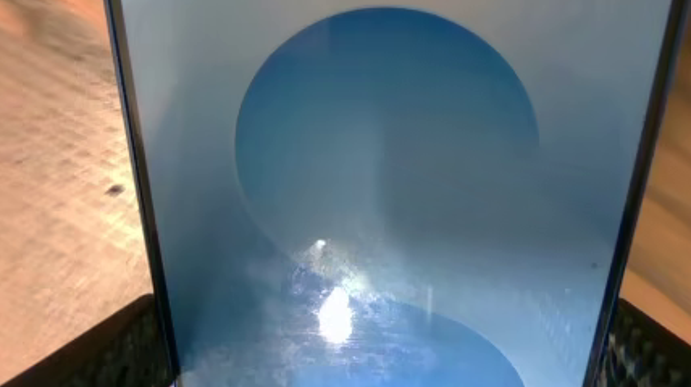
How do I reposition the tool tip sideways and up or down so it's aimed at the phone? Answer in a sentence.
The gripper is lined up with the phone once it moves 0.2 cm to the right and 5.6 cm up.

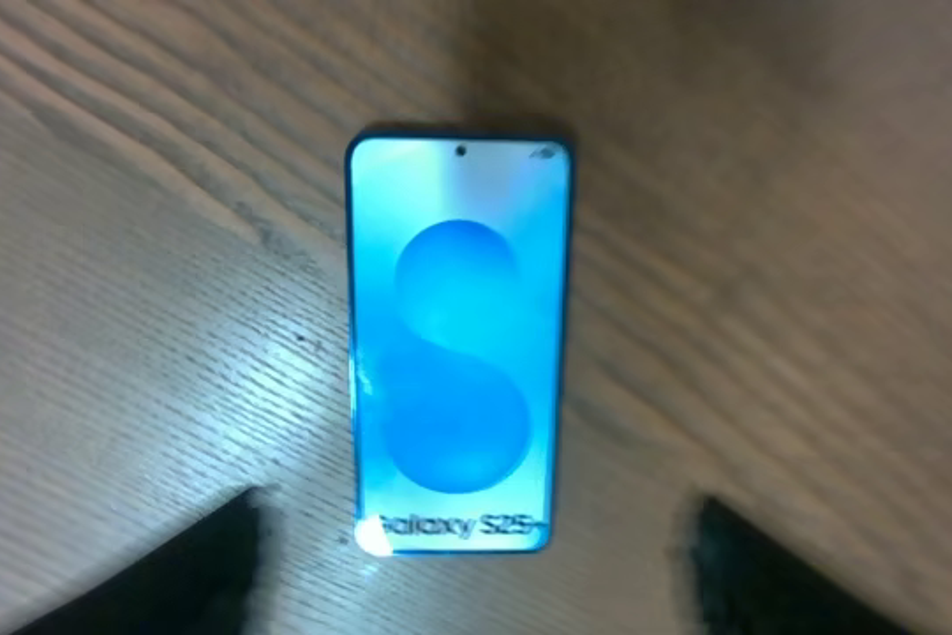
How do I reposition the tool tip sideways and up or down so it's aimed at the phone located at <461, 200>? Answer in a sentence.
The gripper is lined up with the phone once it moves 0.6 cm to the left and 2.3 cm up.

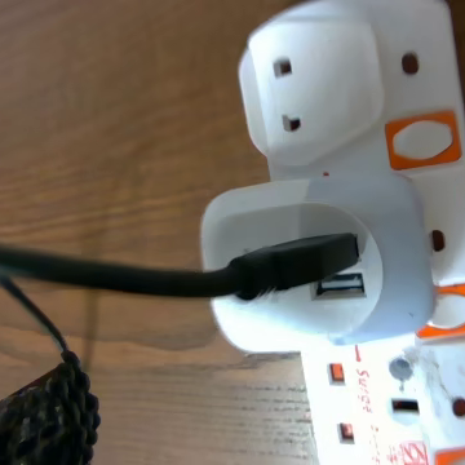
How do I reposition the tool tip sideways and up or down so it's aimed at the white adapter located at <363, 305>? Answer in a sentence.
The gripper is lined up with the white adapter located at <363, 305> once it moves 2.0 cm to the right and 1.0 cm up.

